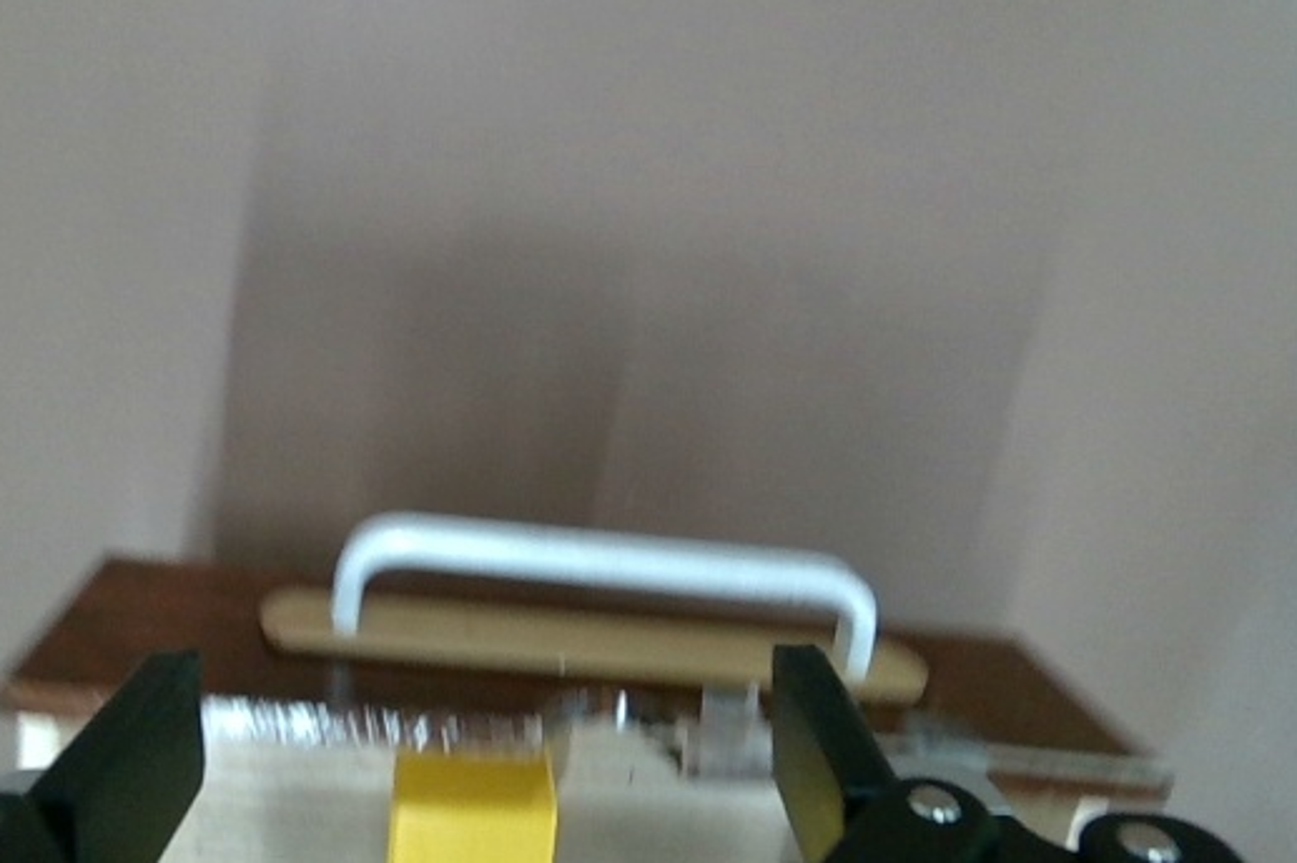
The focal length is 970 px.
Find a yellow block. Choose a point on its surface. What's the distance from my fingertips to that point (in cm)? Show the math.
Where the fingertips would meet: at (486, 666), depth: about 16.4 cm
Yellow block: at (475, 816), depth: about 27.4 cm
Ahead = object depth - fingertip depth = 27.4 - 16.4 = 11.0 cm
Right of the fingertips: about -1.1 cm
Down from the fingertips: about 8.4 cm
Distance = sqrt(ahead^2 + right^2 + down^2) = sqrt(11.0^2 + (-1.1)^2 + 8.4^2) = 13.9 cm
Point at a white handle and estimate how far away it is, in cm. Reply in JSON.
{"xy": [776, 578], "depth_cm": 29.5}
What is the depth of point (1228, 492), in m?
0.465
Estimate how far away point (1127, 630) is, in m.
0.480
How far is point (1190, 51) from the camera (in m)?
0.409
